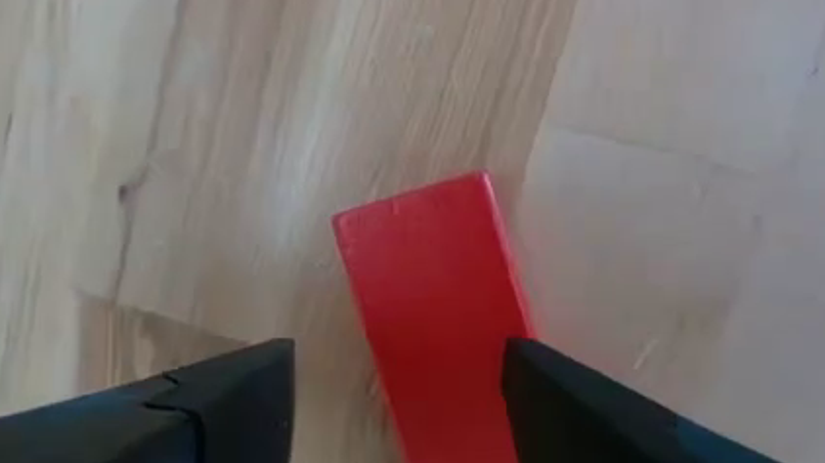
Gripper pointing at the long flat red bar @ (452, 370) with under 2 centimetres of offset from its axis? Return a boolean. True
